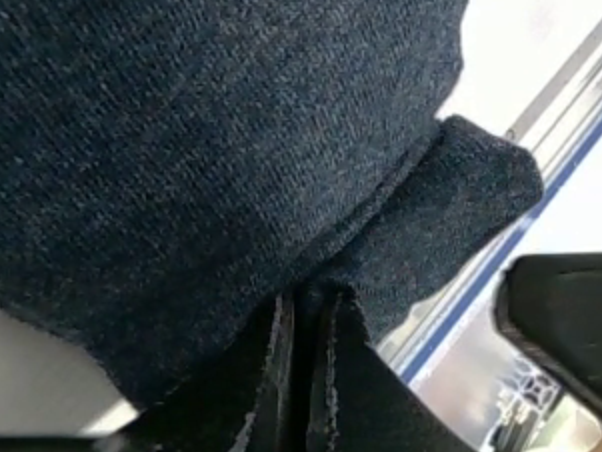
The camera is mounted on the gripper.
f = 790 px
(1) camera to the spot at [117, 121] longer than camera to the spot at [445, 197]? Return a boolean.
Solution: False
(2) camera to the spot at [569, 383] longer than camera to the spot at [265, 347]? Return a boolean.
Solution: True
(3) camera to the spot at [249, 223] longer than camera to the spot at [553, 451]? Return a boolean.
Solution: False
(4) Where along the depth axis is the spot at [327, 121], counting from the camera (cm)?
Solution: 12.5 cm
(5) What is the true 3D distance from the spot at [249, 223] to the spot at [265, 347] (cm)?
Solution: 2.2 cm
